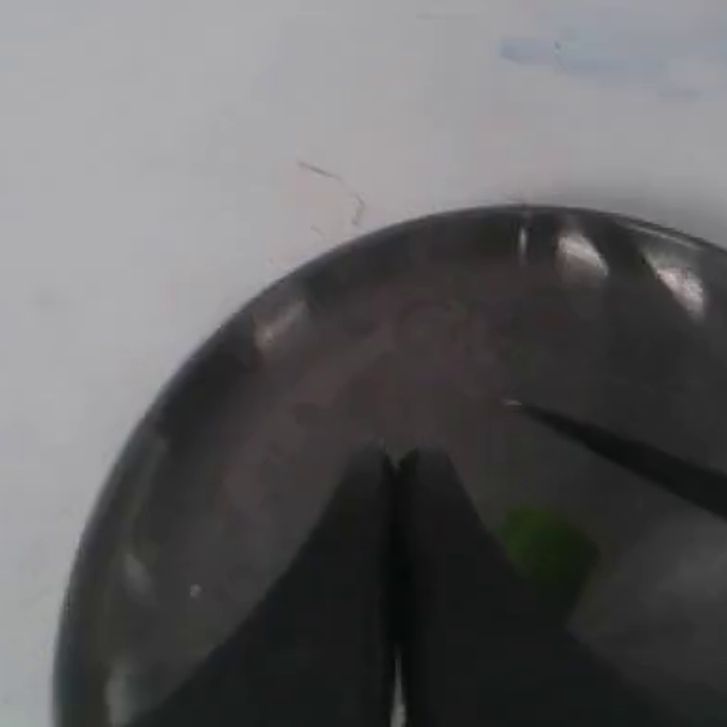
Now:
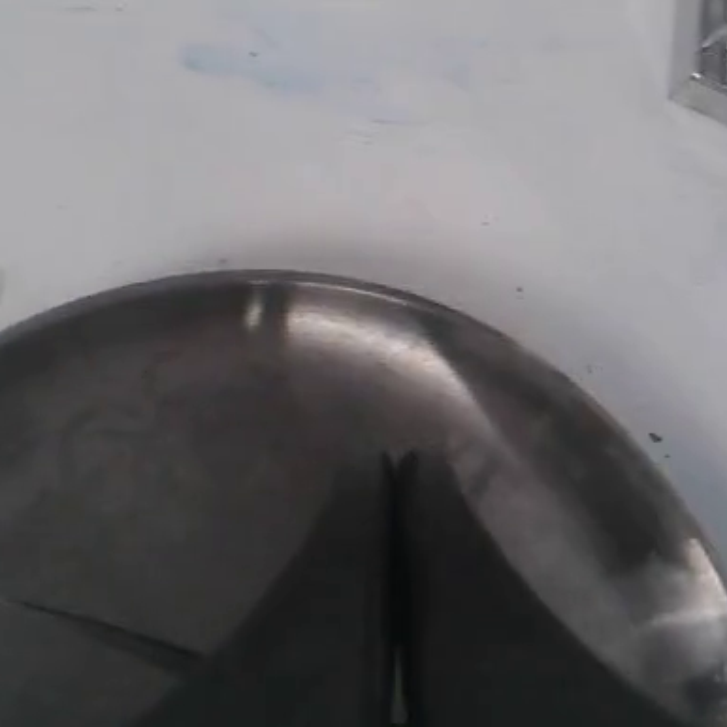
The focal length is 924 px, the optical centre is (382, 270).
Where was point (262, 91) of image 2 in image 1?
[563, 72]
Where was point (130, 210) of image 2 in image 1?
[454, 161]
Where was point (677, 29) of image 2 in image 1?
out of view
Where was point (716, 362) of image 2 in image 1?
out of view
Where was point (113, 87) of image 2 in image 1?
[447, 72]
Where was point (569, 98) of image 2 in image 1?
out of view
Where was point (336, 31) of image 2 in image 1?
[631, 23]
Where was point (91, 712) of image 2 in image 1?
hidden
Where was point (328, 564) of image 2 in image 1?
on the gripper
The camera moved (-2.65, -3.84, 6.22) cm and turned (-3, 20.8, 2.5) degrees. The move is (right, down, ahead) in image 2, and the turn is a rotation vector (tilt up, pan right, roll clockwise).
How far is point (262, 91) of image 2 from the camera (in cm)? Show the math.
In image 1: (563, 72)
Lens distortion: small
Without the rotation = (563, 72) rotated by (3, -20.8, -2.5) degrees = (214, 21)
Parallax in y = 21 − 91 = -70 px
Pixels from centre = 21 − 270 = -249 px
Depth = (focal length × move down − pixels from centre × move ahead) / parallax = (924 × (-3.84) − (-249) × 6.22) / (-70) = (-3548.16 − (-1548.78)) / (-70) = -1999.38 / (-70) = 28.6 cm
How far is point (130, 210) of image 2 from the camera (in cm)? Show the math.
In image 1: (454, 161)
Lens distortion: small
Without the rotation = (454, 161) rotated by (3, -20.8, -2.5) degrees = (104, 110)
Parallax in y = 110 − 210 = -100 px
Pixels from centre = 110 − 270 = -160 px
Depth = (focal length × move down − pixels from centre × move ahead) / parallax = (924 × (-3.84) − (-160) × 6.22) / (-100) = (-3548.16 − (-995.2)) / (-100) = -2552.96 / (-100) = 25.5 cm
